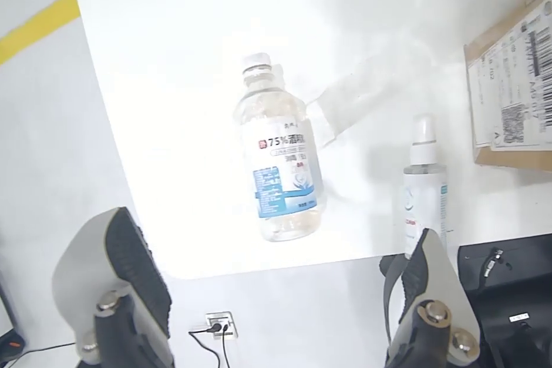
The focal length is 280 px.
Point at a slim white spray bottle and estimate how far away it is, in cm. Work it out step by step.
Location: (425, 181)
Opposite edges: (403, 184), (447, 184)
Size in the image = 447 - 403 = 44 px
Actual size ~ 3.9 cm
Distance = focal length * actual size / size in the image = 280 * 3.9 / 44 = 24.8 cm
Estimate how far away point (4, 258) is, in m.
1.318
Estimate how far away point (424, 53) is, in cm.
26.3
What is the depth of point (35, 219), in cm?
121.5
